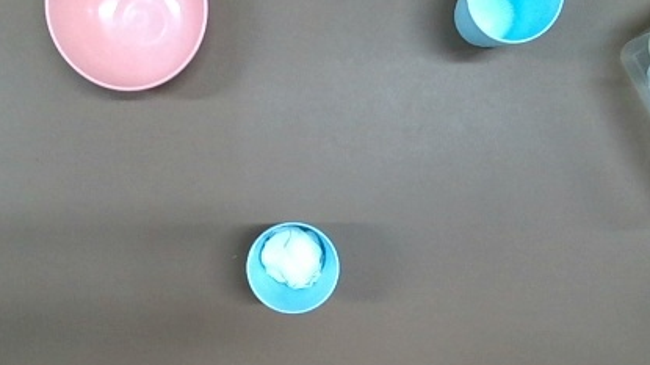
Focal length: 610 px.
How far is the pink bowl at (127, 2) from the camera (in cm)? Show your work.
Real span ≈ 13.3 cm
Edge pixels: (46, 5), (207, 5)
Apparent span = 207 - 46 = 161 px
Depth = focal length · real span / apparent span = 610 · 13.3 / 161 = 50.4 cm
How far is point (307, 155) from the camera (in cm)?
56.7
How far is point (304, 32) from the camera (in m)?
0.550
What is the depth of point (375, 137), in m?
0.565
